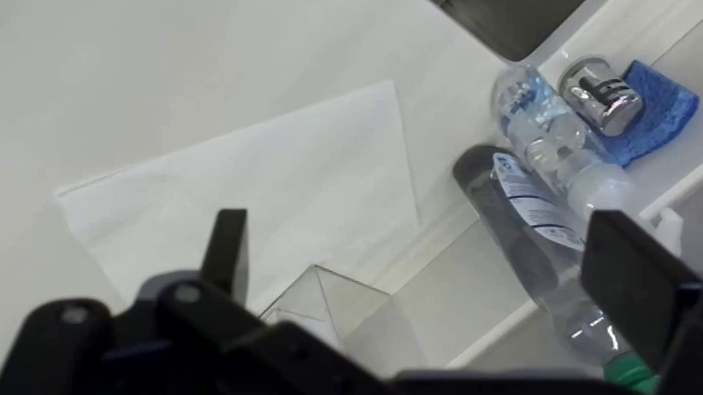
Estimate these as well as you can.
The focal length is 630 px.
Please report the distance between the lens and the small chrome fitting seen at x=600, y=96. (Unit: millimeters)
It's 495 mm away.
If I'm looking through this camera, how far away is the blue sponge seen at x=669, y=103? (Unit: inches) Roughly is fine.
It's roughly 19 in from the lens.
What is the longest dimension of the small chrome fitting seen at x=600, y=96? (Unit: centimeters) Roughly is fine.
That's around 7 cm.
